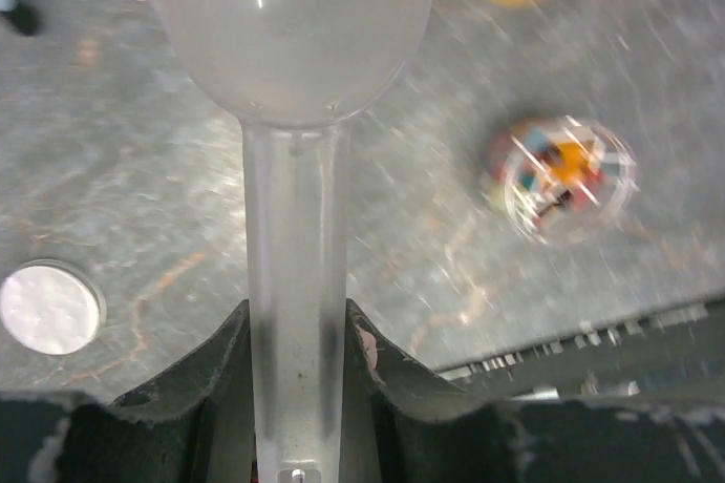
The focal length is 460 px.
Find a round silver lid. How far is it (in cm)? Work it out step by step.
Pixel: (48, 309)
Edge pixels: (15, 272), (87, 345)
Apparent span = √((87 − 15)² + (345 − 272)²) = 103 px
Actual span ≈ 8.3 cm
Distance from the camera = focal length × actual span ÷ apparent span = 460 × 8.3 ÷ 103 = 37.1 cm
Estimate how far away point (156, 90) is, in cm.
32.9
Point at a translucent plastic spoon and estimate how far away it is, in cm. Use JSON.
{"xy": [293, 210], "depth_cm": 10.7}
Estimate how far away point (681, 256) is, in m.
0.373
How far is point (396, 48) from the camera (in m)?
0.092
